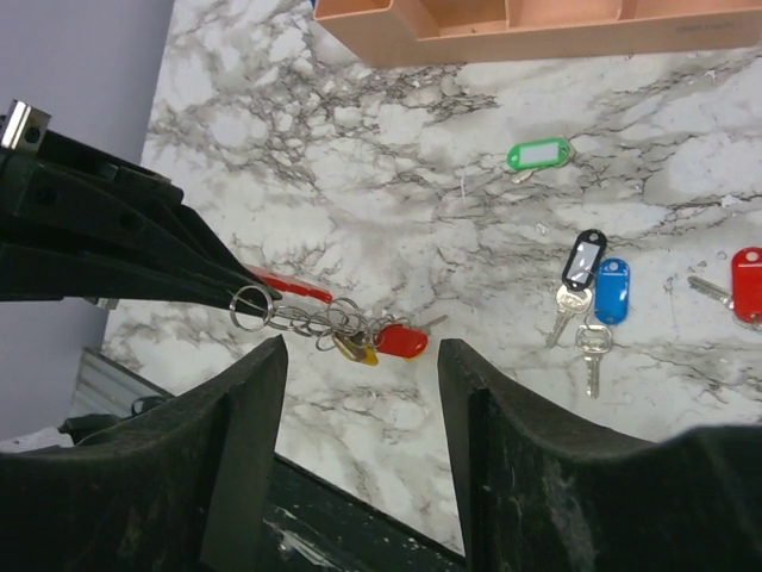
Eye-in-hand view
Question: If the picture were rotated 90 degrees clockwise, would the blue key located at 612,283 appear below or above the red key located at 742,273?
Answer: above

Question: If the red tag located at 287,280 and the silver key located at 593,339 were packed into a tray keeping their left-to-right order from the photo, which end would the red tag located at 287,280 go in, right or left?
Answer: left

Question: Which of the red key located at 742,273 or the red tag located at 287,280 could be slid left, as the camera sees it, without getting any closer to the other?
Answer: the red tag

